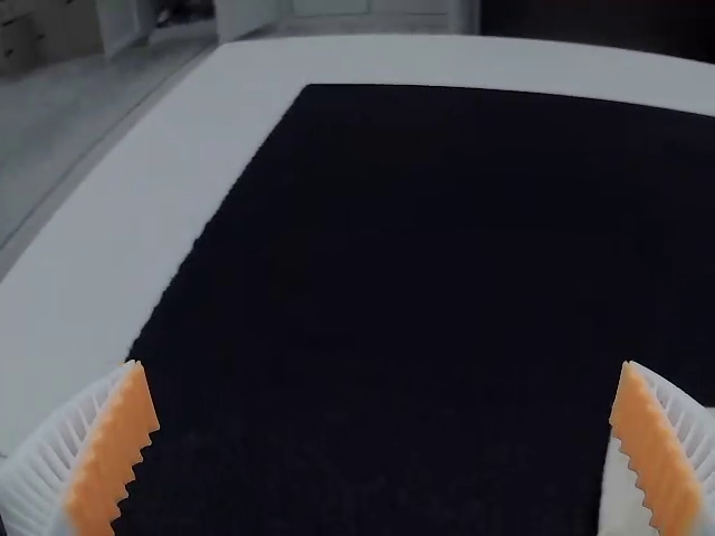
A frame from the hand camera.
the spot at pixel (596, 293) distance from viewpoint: 40.6 cm
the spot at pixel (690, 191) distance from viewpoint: 50.3 cm
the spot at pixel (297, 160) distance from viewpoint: 56.5 cm
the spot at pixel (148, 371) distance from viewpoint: 36.9 cm
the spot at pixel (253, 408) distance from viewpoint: 34.6 cm
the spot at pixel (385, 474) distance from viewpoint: 30.9 cm
